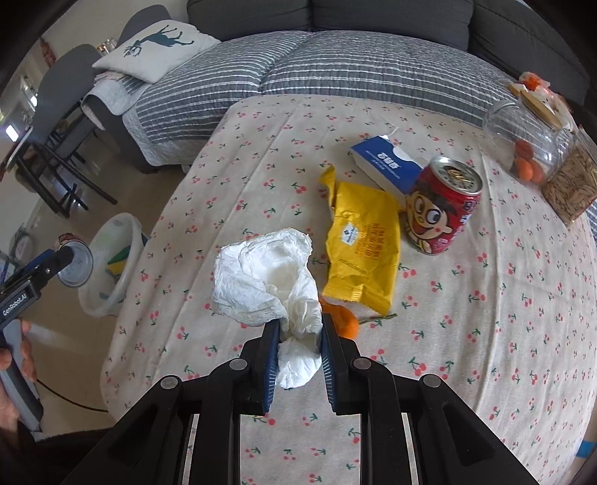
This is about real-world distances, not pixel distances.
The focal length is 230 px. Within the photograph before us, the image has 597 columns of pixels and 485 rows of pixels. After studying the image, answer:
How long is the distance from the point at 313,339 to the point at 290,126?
309 mm

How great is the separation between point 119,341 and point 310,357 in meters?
0.257

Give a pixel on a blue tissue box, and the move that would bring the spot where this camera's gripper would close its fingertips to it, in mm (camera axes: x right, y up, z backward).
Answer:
[387, 164], offset (94, 143, -93)

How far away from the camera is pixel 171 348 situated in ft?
0.637

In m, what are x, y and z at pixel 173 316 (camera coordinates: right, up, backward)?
(-0.131, -0.056, -0.207)

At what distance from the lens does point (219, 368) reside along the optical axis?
0.238 ft

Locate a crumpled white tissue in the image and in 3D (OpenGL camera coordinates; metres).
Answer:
(265, 272), at (-0.018, -0.005, -0.117)

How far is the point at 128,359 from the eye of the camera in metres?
0.196

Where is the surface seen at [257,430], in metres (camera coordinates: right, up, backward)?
(-0.036, -0.143, -0.156)

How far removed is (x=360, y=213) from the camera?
8.40 inches

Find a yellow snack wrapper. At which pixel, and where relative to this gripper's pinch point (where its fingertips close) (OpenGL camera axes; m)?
(360, 246), offset (0.053, 0.051, -0.072)

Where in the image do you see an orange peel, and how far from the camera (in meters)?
(345, 317), 0.168 meters

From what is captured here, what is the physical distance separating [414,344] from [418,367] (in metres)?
0.021

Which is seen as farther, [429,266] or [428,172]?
[429,266]

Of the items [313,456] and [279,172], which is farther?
[279,172]

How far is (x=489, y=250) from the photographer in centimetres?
18.4

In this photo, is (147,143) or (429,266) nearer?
(429,266)

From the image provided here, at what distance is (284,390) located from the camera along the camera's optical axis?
0.169m

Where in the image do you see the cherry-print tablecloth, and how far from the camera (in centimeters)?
(485, 336), 15.3 centimeters

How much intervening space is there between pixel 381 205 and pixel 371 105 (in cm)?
22.1

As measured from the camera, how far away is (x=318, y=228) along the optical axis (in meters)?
0.226

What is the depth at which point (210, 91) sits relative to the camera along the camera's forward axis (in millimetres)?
390
